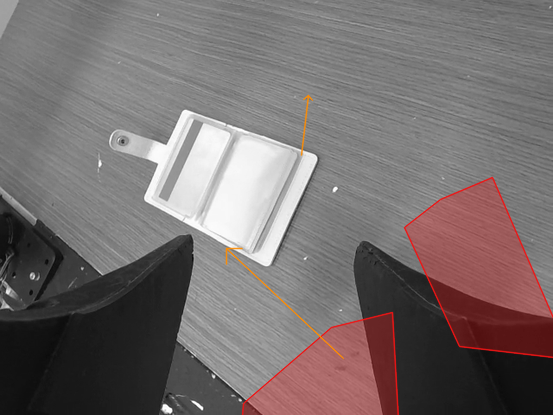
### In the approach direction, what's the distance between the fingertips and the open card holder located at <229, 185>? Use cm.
13.0

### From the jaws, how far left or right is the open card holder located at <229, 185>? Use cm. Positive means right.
-4.2

